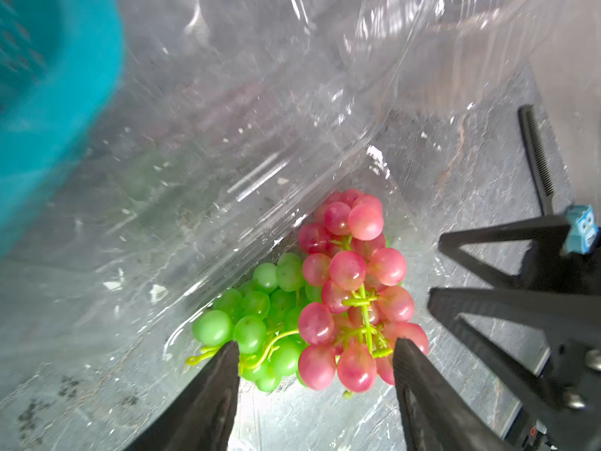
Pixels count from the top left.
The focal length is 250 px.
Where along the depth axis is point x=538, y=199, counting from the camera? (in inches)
approximately 12.6 inches

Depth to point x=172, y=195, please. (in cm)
approximately 17.2 centimeters

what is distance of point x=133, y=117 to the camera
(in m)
approximately 0.164 meters

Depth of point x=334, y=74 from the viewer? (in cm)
approximately 21.1 centimeters

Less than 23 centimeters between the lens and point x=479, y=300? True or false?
true

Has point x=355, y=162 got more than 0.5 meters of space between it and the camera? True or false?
false

